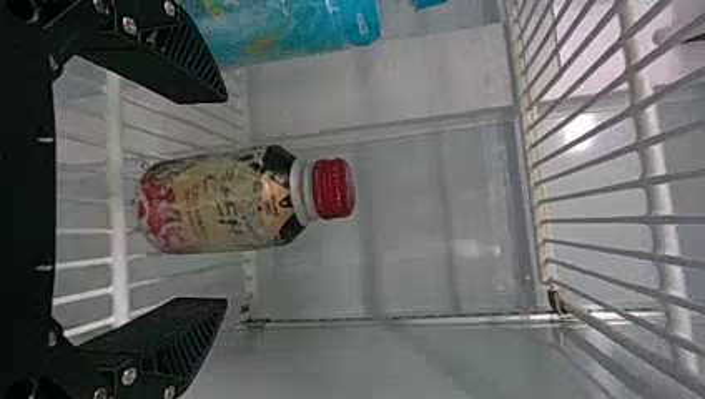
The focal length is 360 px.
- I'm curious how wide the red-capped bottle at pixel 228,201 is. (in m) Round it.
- about 0.06 m
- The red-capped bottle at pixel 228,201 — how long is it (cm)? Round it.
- about 13 cm
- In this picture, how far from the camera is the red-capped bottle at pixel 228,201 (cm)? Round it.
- about 21 cm
